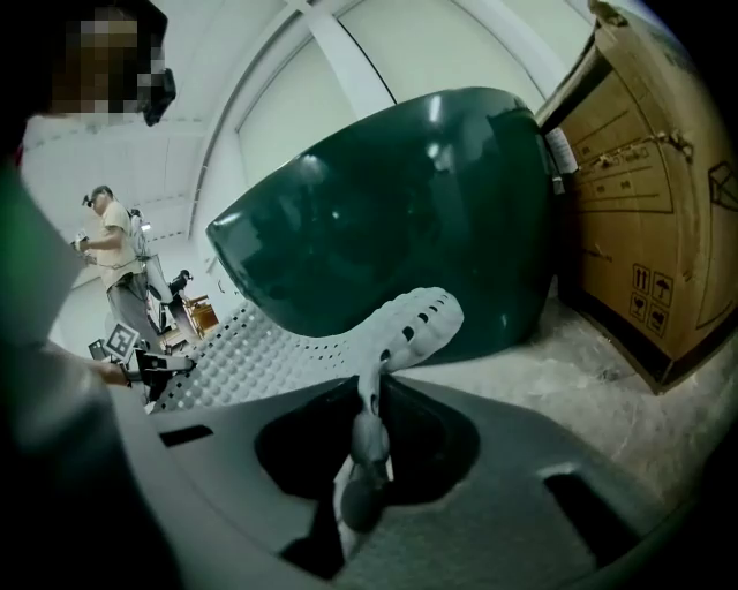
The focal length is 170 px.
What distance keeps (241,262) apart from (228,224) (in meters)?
0.109

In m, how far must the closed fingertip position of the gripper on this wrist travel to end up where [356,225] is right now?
0.253

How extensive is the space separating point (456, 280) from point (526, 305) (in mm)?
179

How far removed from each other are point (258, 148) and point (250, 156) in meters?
0.199

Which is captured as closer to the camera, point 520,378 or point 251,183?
point 520,378

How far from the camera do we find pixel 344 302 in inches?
14.52

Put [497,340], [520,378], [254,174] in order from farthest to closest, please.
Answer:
[254,174], [497,340], [520,378]

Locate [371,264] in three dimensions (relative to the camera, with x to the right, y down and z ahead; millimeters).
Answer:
(4, -48, 318)

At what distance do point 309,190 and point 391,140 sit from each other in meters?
0.168

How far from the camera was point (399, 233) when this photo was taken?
285 mm

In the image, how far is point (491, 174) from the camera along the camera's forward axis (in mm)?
212

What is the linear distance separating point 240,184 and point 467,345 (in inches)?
98.14

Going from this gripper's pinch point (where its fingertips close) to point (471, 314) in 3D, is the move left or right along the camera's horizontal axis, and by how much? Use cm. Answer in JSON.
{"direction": "right", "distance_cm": 20.3}

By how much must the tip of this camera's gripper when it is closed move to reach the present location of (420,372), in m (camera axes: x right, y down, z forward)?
(0.131, 0.151, 0.290)

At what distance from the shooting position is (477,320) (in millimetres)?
313

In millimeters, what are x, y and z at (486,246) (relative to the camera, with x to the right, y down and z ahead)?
(196, -75, 257)

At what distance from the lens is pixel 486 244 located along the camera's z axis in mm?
256

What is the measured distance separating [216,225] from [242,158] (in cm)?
214.4

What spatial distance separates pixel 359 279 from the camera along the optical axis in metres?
0.337

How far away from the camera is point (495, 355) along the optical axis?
34.5 cm

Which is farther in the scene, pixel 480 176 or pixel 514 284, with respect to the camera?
pixel 514 284

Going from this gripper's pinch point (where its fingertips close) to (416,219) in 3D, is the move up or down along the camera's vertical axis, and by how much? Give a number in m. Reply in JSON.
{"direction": "up", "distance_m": 0.170}

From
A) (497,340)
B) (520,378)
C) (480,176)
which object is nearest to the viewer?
(480,176)

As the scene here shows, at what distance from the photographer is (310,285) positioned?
1.216 ft

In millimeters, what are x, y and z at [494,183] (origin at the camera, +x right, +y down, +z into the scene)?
(197, -169, 215)

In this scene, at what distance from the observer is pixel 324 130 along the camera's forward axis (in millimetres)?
983

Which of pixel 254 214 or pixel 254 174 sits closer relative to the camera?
pixel 254 214
